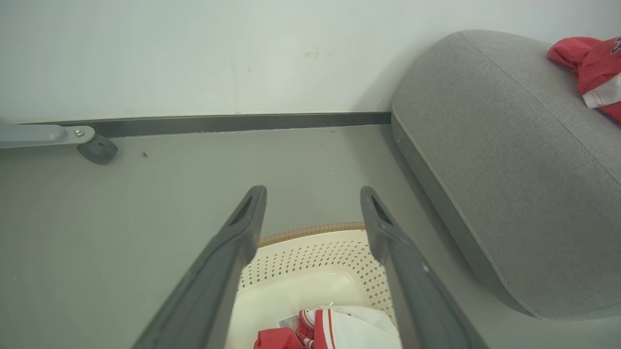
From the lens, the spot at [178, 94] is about 18.6 inches away.
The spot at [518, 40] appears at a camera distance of 17.2 inches.
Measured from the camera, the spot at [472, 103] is 16.5 inches away.
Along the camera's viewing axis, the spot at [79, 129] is 16.5 inches out.
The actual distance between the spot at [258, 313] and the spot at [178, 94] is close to 17.6 inches.
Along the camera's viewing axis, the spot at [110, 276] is 14.5 inches out.
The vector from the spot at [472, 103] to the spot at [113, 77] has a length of 25.6 inches.
